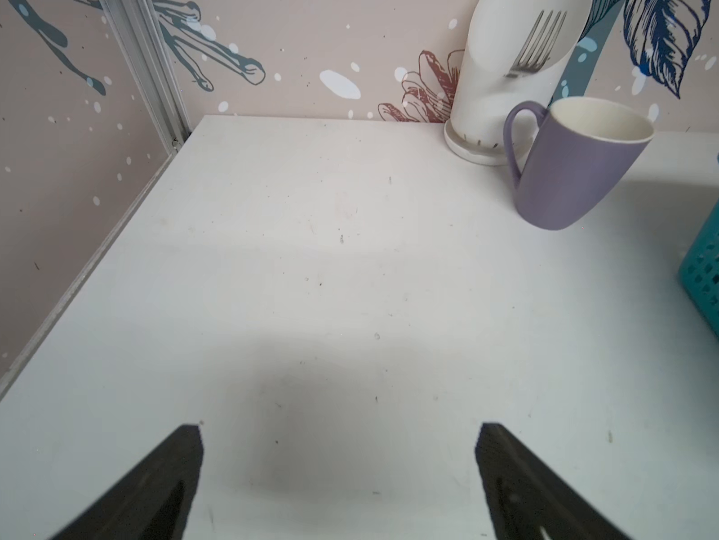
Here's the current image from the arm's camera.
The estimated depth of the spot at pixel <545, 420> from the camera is 222 millimetres.
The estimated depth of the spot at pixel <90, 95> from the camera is 335 millimetres.
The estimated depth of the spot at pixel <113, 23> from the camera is 355 millimetres.
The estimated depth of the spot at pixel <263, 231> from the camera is 322 millimetres.
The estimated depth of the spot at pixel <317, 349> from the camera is 243 millimetres.
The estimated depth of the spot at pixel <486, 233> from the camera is 335 millimetres.
